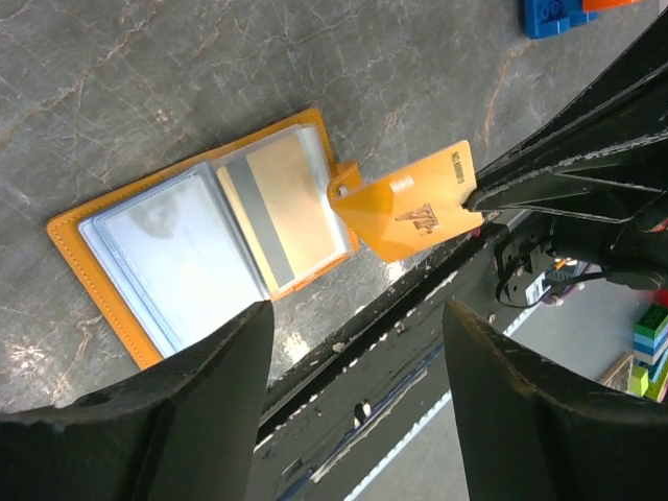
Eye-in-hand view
Gripper pointing at the yellow card at pixel [403, 213] with under 1 centimeter of offset from its axis?
[A] No
[B] Yes
-> [A] No
From this vantage point, how far off is the yellow card at pixel [403, 213]?
[A] 10.4 centimeters
[B] 18.7 centimeters
-> [B] 18.7 centimeters
